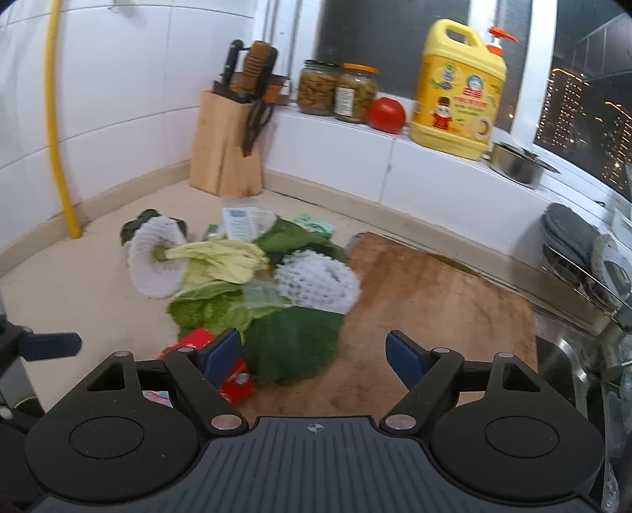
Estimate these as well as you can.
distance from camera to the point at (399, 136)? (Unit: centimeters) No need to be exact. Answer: Looks like 47 centimeters.
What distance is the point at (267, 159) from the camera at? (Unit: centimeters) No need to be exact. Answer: Depth: 60 centimeters.
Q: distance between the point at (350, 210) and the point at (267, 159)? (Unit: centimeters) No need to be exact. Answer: That's roughly 22 centimeters.
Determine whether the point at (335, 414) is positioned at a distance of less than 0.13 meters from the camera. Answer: nope
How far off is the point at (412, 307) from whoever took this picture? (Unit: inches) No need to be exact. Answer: The point at (412, 307) sits about 13 inches away.
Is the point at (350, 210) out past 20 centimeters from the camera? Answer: yep
